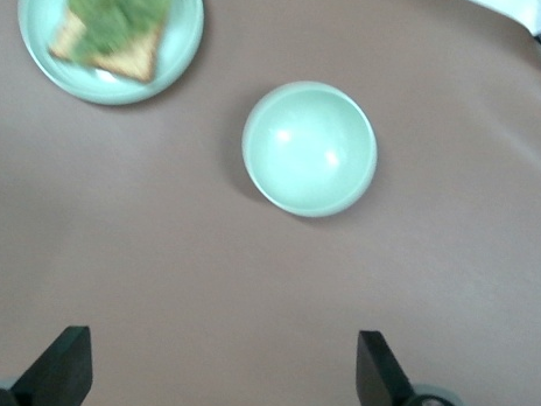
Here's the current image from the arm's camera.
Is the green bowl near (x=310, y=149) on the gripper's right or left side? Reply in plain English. Right.
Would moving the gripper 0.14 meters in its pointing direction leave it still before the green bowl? yes
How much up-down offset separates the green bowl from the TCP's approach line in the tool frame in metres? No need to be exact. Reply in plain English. Approximately 0.07 meters up.
